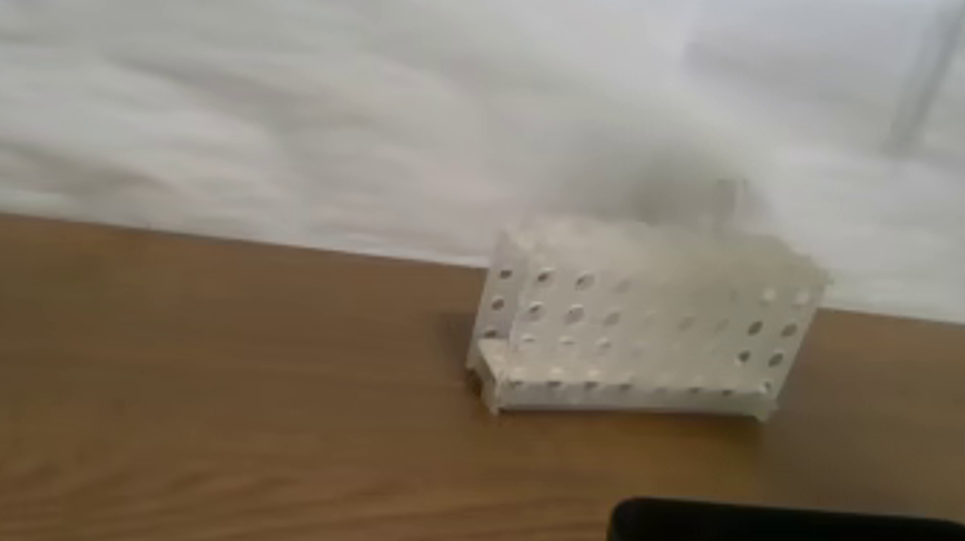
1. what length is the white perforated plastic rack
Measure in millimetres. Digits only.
183
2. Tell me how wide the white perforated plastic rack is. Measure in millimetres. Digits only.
102
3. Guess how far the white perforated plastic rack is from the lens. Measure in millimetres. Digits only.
492
